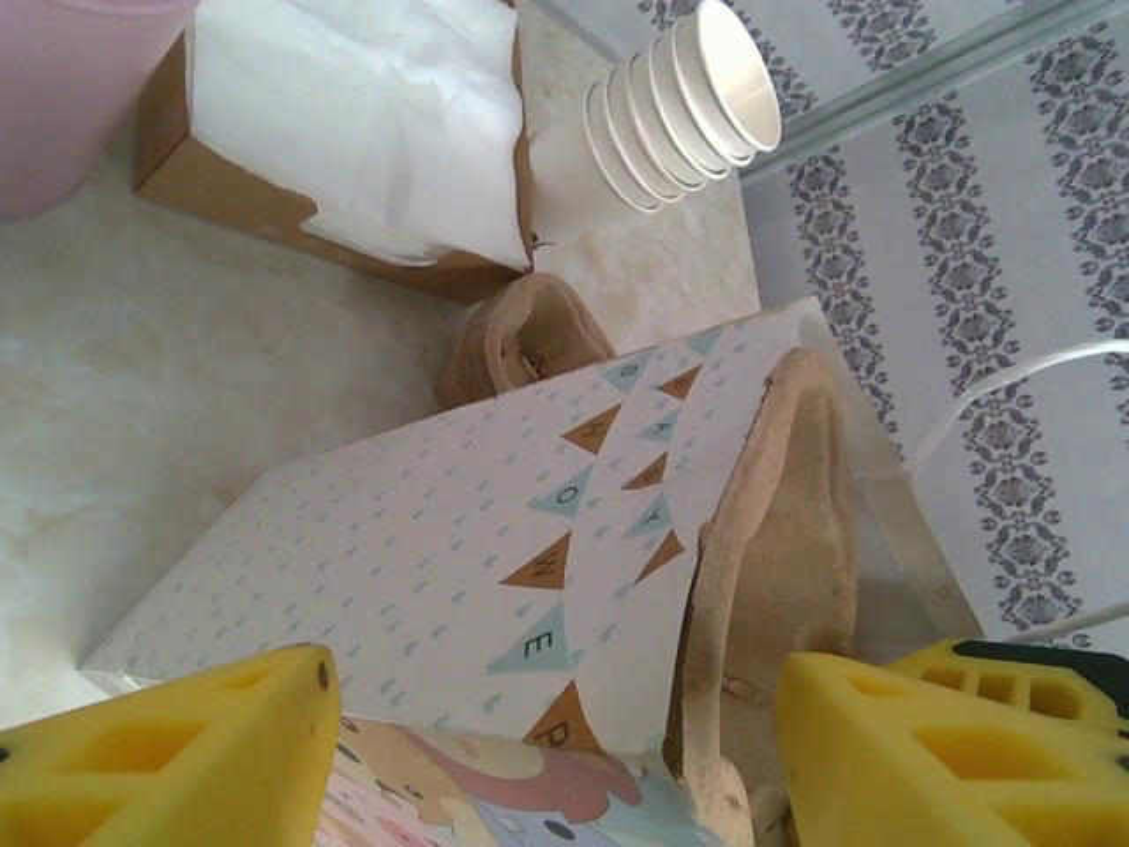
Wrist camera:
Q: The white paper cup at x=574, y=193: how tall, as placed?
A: 4.0 inches
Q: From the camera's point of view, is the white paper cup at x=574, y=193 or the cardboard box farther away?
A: The white paper cup
